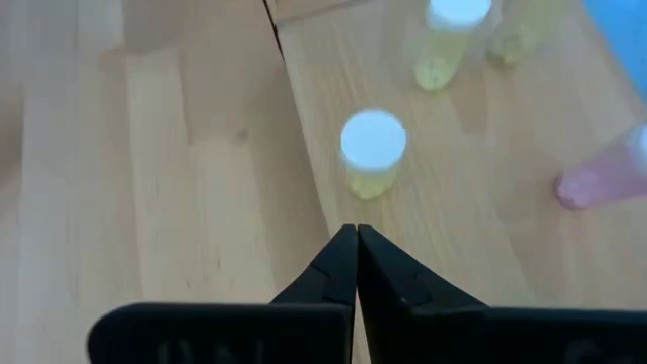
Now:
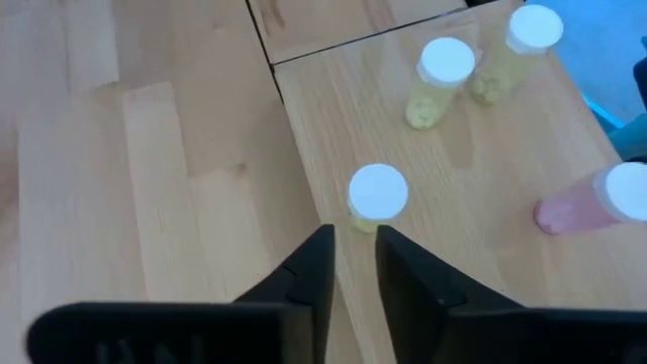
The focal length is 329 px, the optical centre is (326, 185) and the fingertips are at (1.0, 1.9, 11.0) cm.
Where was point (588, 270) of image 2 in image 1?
[615, 250]
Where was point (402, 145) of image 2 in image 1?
[410, 109]
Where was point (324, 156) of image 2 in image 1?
[323, 117]
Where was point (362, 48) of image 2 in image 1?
[371, 6]
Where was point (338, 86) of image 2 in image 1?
[343, 46]
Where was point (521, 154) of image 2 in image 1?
[541, 120]
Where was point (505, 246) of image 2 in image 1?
[520, 219]
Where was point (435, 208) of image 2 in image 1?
[442, 176]
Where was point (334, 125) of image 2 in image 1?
[336, 86]
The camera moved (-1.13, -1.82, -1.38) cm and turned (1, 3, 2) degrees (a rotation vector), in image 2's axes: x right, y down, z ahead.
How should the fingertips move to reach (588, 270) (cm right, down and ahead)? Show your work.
Match in image 1: (615, 250)
Lens distortion: small
Without the rotation = (615, 250) rotated by (-1, -3, -2) degrees = (589, 244)
Disparity in y = 244 − 270 = -26 px
Pixels from centre = 244 − 185 = 59 px
Depth = (focal length × move down − pixels from centre × move ahead) / disparity = (329 × (-1.82) − 59 × (-1.38)) / (-26) = (-598.78 − (-81.42)) / (-26) = -517.36 / (-26) = 19.9 cm
Right of the camera ≈ 16.1 cm
Down from the camera ≈ 5.2 cm
From the fingertips = (right, down, depth) − fingertips = (16.1, 5.2, 19.9) − (1.0, 1.9, 11.0) = (15.1, 3.3, 8.9) cm
Is that point where the fingertips would close? no
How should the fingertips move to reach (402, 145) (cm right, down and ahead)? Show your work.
Match in image 1: (410, 109)
Lens distortion: small
Without the rotation = (410, 109) rotated by (-1, -3, -2) degrees = (389, 113)
Disparity in y = 113 − 145 = -32 px
Pixels from centre = 113 − 185 = -72 px
Depth = (focal length × move down − pixels from centre × move ahead) / disparity = (329 × (-1.82) − (-72) × (-1.38)) / (-32) = (-598.78 − 99.36) / (-32) = -698.14 / (-32) = 21.8 cm
Right of the camera = (x − centre x) × depth / focal length = (402 − 326) × 21.8 / 329 = 5.0 cm
Down from the camera = (y − centre y) × depth / focal length = (145 − 185) × 21.8 / 329 = -2.7 cm
From the fingertips = (right, down, depth) − fingertips = (5.0, -2.7, 21.8) − (1.0, 1.9, 11.0) = (4.0, -4.6, 10.8) cm
Is that point where the fingertips would close? no
